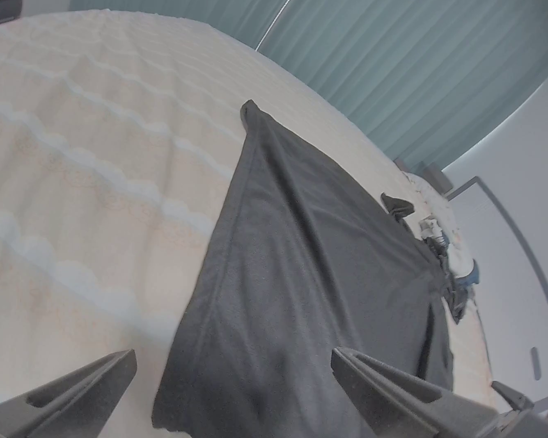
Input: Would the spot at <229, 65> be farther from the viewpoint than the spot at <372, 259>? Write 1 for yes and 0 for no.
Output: 1
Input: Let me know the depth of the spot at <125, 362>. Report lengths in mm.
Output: 63 mm.
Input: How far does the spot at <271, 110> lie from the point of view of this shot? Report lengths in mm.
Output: 402 mm.
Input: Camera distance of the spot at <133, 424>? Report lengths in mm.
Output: 54 mm.
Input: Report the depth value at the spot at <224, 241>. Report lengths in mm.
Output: 145 mm.
